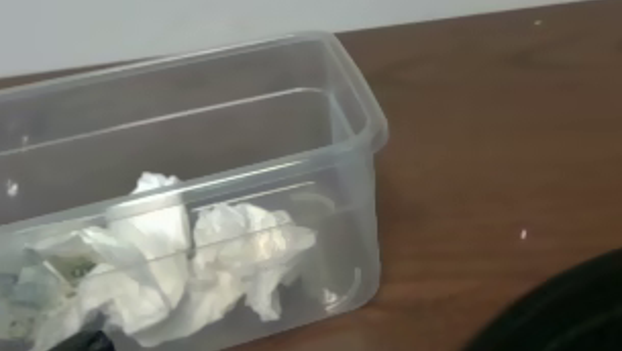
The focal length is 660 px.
estimated 3D distance, point (145, 343) to point (86, 319) ... 29 mm.
point (333, 317) distance from viewpoint ... 328 mm.
estimated depth of point (145, 343) ... 316 mm.
